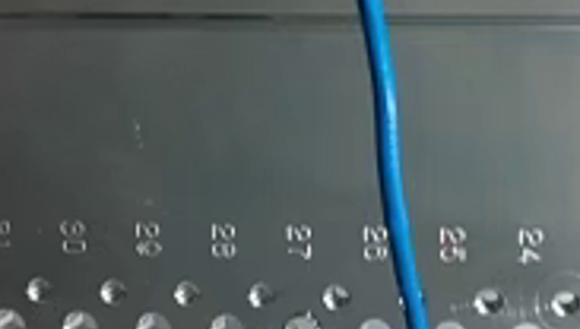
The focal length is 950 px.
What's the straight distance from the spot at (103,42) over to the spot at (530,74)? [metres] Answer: 0.106 m.
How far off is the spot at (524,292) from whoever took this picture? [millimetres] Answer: 237 mm.
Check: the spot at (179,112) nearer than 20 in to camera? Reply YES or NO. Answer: YES.
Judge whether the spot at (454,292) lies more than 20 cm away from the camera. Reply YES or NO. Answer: YES.
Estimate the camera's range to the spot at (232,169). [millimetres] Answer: 249 mm.
